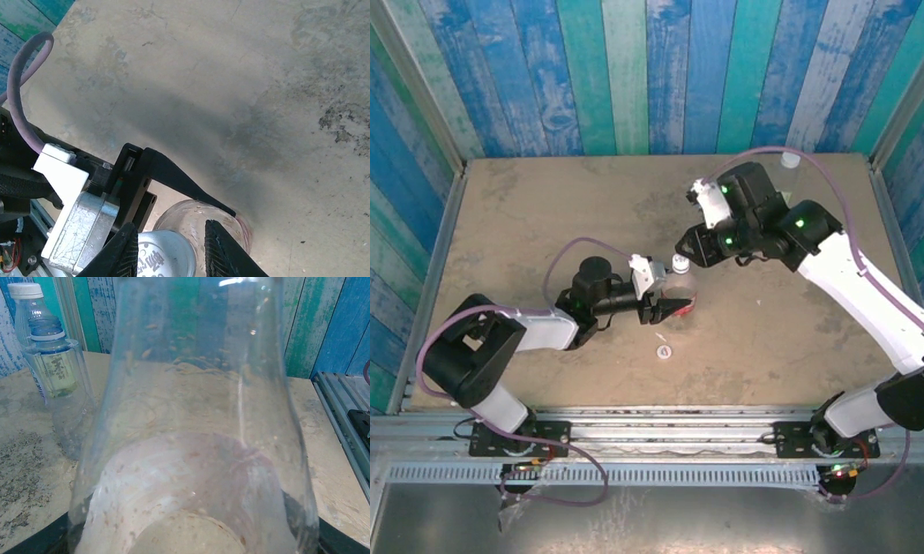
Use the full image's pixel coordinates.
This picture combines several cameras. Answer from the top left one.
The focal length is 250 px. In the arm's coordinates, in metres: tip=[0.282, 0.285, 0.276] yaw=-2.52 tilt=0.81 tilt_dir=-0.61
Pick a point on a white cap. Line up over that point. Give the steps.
White cap: at (163, 259)
Going straight down, the gripper lands at: (186, 231)
Offset right in the picture ≈ -0.008 m
Offset up in the picture ≈ -0.011 m
Picture right, in the arm's axes = (cos(yaw), sin(yaw)) = (cos(-2.52), sin(-2.52)) = (-0.813, -0.582)
Picture up, in the arm's axes = (-sin(yaw), cos(yaw)) = (0.582, -0.813)
Move = offset right × picture right + offset up × picture up = -0.008 × (-0.813, -0.582) + (-0.011) × (0.582, -0.813) = (0.000, 0.014) m
Target = tip + move = (0.282, 0.285) + (0.000, 0.014) = (0.282, 0.299) m
Length of the move = √(0.000² + 0.014²) = 0.014 m
Lined up before moving (within 0.02 m)? 0.014 < 0.02, so yes
